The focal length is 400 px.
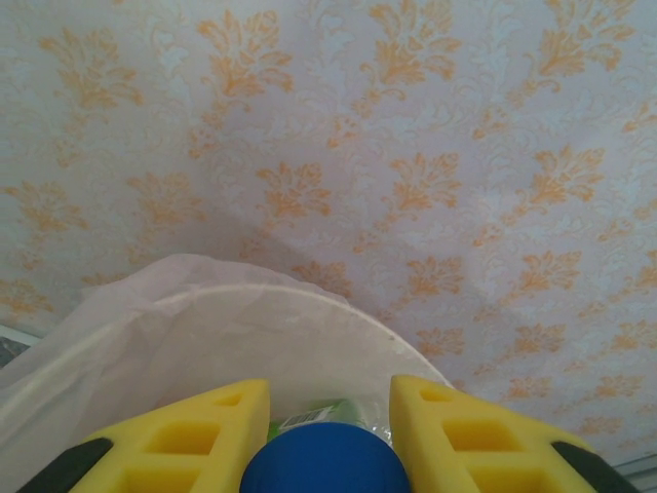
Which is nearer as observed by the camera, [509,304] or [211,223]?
[211,223]

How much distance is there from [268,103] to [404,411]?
0.215m

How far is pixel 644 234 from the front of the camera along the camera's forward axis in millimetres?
306

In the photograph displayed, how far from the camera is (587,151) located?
262 mm

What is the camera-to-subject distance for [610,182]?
27.7 centimetres

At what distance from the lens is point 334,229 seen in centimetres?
31.3

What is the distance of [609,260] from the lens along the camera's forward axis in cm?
32.3

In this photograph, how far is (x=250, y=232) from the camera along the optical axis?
1.037 feet

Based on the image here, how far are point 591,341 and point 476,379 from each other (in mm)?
120

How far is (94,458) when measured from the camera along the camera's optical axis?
0.058 m

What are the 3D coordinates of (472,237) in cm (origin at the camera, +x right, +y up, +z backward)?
(11.6, 0.8, -31.3)

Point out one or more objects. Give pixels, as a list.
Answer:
- green label (309,416)

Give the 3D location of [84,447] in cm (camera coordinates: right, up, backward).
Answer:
(-3.7, -3.1, -6.2)

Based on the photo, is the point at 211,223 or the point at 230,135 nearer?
the point at 230,135

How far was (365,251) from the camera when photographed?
32.6cm

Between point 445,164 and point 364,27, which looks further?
point 445,164

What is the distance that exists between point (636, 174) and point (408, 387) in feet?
0.929

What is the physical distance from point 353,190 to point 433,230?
2.84 inches
